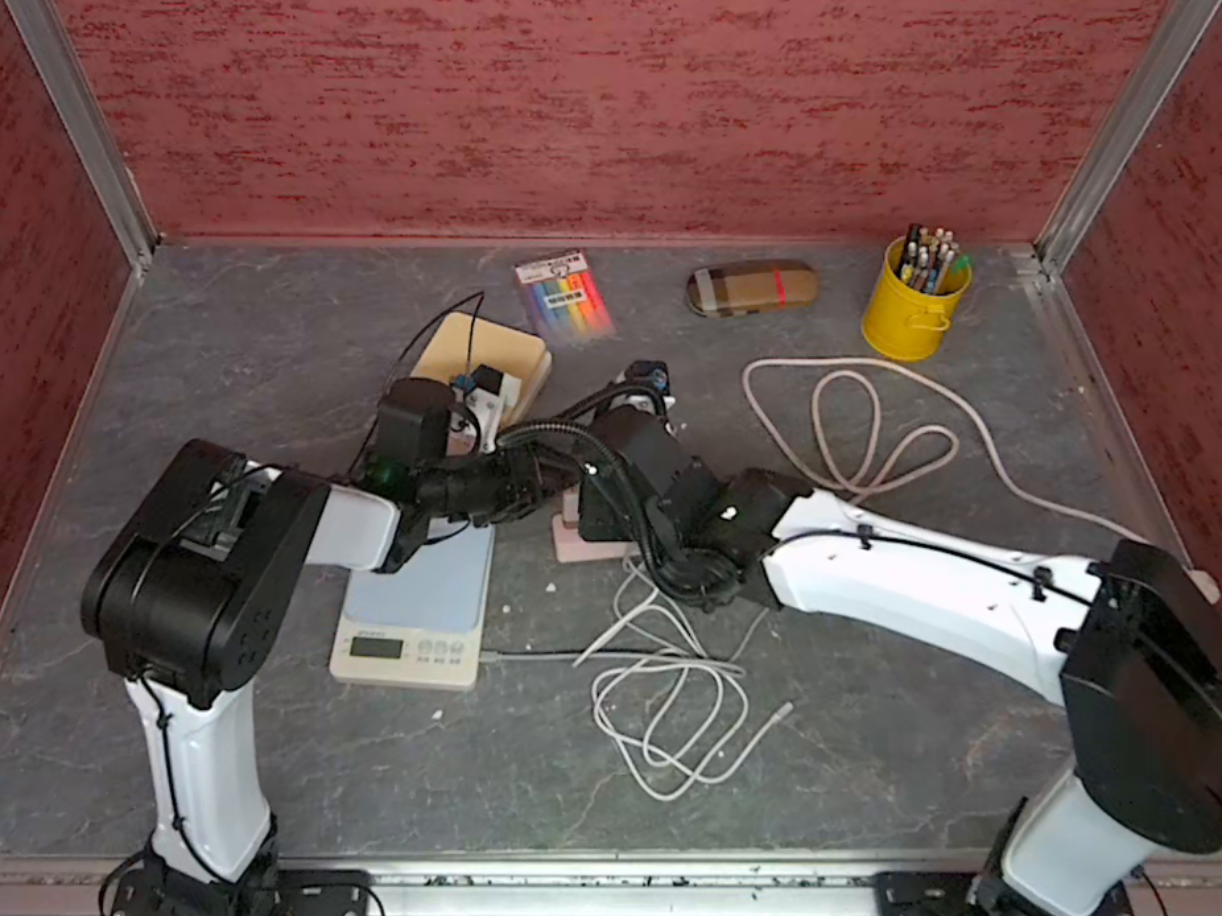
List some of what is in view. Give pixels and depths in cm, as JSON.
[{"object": "brown pencil case", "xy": [750, 287], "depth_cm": 115.8}, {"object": "yellow pen cup", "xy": [899, 321], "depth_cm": 107.0}, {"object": "colourful highlighter pack", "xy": [564, 304], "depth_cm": 115.6}]
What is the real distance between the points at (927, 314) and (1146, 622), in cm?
57.5
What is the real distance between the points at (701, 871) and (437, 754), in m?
0.24
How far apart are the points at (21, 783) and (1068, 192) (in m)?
1.30
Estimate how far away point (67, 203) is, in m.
1.10
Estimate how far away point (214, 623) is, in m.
0.51
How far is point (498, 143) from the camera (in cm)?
113.7
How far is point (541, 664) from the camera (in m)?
0.90
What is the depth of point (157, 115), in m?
1.12
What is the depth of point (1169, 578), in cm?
47.6
